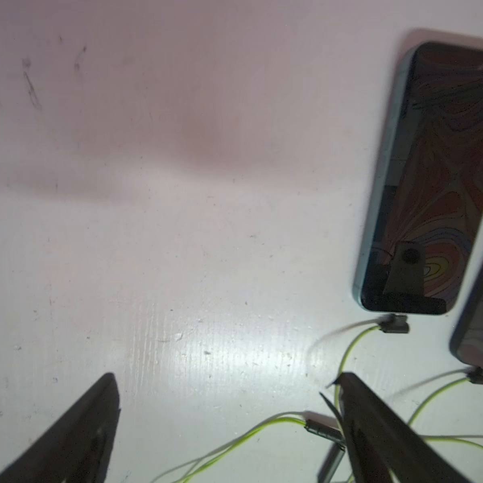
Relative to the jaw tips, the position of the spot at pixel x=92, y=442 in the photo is lower.
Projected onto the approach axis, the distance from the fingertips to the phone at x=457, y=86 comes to 4.3 in.
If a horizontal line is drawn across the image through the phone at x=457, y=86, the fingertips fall below it.
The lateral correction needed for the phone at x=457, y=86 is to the right.
